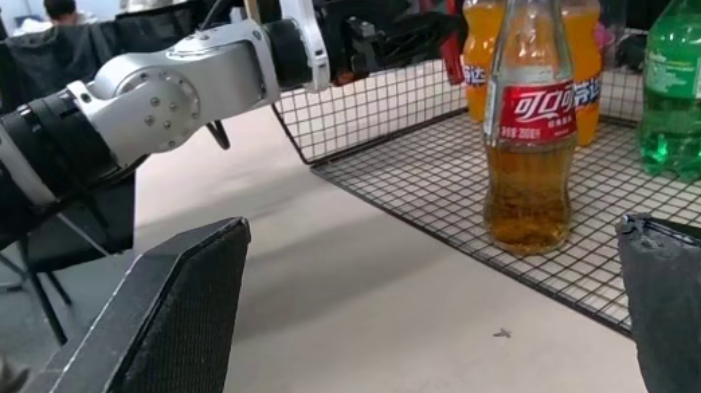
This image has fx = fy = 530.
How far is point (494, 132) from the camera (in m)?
0.307
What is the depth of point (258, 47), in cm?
33.5
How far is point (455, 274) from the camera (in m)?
0.335
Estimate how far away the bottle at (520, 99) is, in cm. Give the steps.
Physical size ~ 4.7 cm
Endpoints: (488, 99), (572, 99)
Apparent size = 572 - 488 = 84 px
Distance = focal length * physical size / apparent size = 530 * 4.7 / 84 = 29.7 cm
